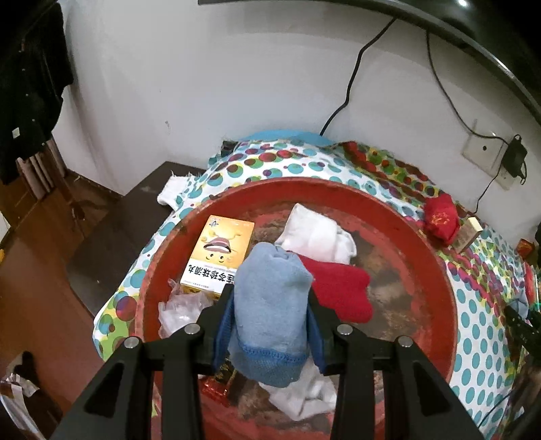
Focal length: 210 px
The spot at pixel 351,191 or the red tray @ 436,270: which one is nearer the camera? Answer: The red tray @ 436,270.
Please tell me the depth of the spot at pixel 185,317 as seen from the camera. Roughly is fine. Answer: 142 mm.
Identify the one closer to the camera: the spot at pixel 378,122 or the spot at pixel 105,204. Answer: The spot at pixel 378,122.
